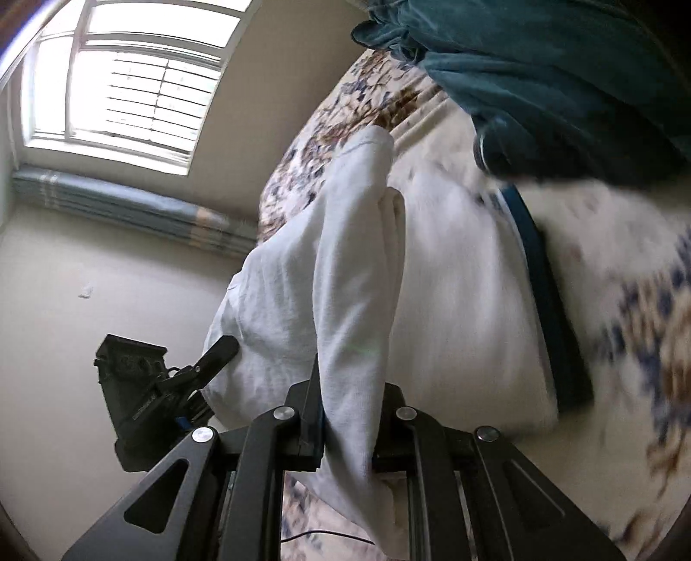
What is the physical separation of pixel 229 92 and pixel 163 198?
1.00 meters

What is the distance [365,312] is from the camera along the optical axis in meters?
0.08

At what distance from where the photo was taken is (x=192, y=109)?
1218mm

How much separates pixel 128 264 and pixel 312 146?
75.76 inches

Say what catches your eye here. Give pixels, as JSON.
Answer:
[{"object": "window", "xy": [129, 82]}]

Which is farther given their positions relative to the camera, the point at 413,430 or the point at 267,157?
the point at 267,157

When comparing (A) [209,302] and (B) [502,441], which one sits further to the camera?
(A) [209,302]

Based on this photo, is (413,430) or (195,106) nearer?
(413,430)

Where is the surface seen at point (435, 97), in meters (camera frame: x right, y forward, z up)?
(0.128, 0.281, 0.275)

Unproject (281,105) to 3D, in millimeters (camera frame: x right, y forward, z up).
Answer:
(-324, 1107, 984)

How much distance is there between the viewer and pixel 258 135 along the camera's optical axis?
50.20 inches

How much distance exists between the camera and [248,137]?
128.0 centimetres

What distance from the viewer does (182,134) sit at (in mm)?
1384

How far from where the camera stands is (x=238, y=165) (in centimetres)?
147.0

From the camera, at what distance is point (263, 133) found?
127.1cm

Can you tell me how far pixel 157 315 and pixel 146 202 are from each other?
862 millimetres

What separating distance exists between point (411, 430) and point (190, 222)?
205.2 centimetres

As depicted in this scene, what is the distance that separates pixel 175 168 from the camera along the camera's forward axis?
148.1cm
